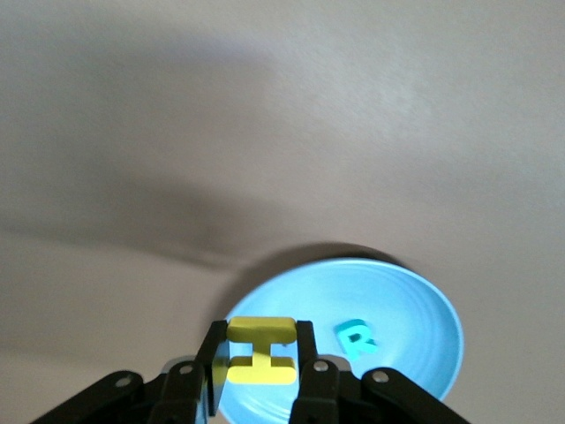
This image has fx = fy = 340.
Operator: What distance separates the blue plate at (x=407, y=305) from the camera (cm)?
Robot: It's about 27 cm away.
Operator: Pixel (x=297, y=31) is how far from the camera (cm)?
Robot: The camera is 20 cm from pixel (x=297, y=31).
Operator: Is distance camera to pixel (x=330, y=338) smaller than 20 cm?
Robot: No.
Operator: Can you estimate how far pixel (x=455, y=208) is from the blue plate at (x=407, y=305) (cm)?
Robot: I'd say 8 cm.
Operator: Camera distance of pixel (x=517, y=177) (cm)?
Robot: Its depth is about 24 cm.
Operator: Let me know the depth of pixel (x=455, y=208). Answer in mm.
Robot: I'd estimate 248 mm.
